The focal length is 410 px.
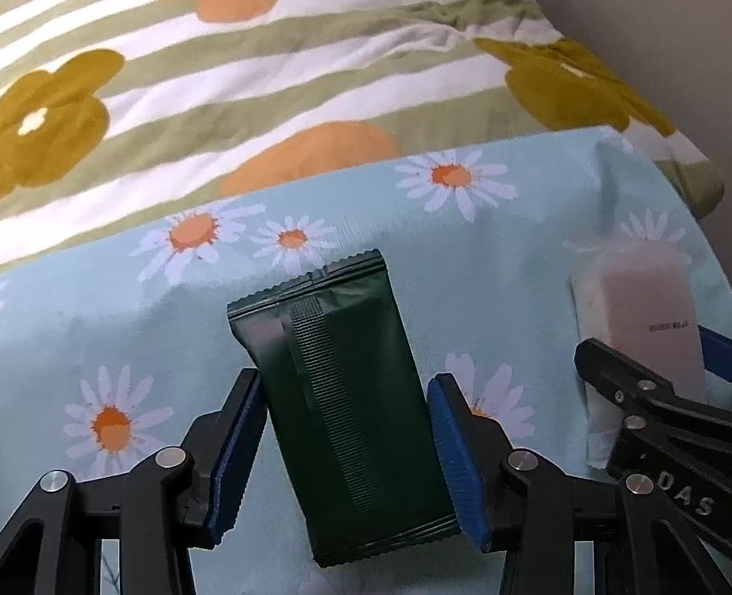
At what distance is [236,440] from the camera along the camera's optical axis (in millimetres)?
87

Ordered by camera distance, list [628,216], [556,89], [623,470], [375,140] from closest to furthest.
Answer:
[623,470] → [628,216] → [375,140] → [556,89]

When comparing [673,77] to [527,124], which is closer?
[527,124]

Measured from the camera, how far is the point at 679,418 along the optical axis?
10.4 cm

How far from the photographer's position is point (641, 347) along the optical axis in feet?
0.477

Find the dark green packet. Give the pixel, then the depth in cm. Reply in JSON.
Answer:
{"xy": [349, 404], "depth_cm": 11.5}

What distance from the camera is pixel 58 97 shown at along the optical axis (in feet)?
1.308

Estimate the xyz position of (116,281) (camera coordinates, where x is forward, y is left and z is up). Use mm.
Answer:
(167, 117, 6)

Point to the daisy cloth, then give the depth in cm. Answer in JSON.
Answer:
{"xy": [162, 350], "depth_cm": 15.6}

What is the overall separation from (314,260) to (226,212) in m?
0.056

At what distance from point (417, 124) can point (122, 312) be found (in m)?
0.317

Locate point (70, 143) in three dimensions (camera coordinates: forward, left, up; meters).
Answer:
(0.384, 0.364, 0.186)

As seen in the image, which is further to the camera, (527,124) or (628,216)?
(527,124)

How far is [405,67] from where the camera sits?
0.433 meters

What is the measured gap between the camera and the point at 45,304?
15.8 cm

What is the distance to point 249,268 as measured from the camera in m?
0.174

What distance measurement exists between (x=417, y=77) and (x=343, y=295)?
386 mm

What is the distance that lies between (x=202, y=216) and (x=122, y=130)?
331 millimetres

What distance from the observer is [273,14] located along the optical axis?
478 mm
